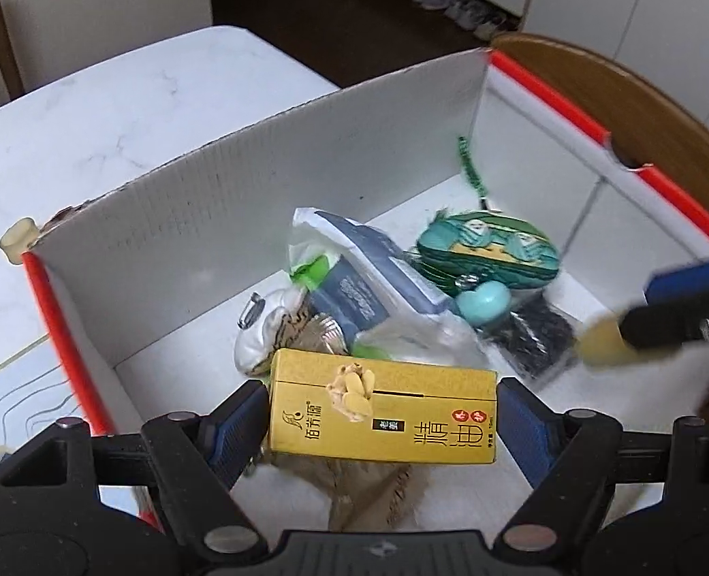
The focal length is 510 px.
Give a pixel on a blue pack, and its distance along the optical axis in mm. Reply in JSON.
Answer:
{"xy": [374, 284], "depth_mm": 243}

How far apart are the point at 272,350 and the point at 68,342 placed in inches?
4.12

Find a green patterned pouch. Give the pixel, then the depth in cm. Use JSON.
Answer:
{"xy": [486, 250], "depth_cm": 27.4}

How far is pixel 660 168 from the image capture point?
0.448 metres

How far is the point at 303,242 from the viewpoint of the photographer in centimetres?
26.7

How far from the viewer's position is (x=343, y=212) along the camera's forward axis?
0.313 metres

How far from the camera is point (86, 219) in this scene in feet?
0.634

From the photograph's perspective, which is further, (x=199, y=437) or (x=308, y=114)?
(x=308, y=114)

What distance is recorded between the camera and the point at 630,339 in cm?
16.9

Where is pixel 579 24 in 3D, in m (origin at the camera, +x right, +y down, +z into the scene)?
(0.824, -0.972, 1.570)

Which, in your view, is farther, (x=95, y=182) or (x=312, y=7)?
(x=312, y=7)

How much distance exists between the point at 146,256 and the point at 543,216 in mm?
243

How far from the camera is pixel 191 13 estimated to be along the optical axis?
1142mm

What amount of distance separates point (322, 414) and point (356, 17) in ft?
7.396

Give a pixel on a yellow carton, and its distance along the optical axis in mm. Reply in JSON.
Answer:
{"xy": [387, 417], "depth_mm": 144}

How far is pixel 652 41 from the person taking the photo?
1380mm

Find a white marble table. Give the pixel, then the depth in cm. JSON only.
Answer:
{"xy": [47, 141], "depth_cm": 37.6}

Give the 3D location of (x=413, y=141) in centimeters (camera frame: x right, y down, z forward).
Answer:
(3.6, -9.1, 30.8)

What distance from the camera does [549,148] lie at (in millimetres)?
285

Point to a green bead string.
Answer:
(470, 169)

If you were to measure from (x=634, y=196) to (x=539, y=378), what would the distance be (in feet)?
0.383

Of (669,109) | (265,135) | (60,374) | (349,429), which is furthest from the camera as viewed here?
(669,109)
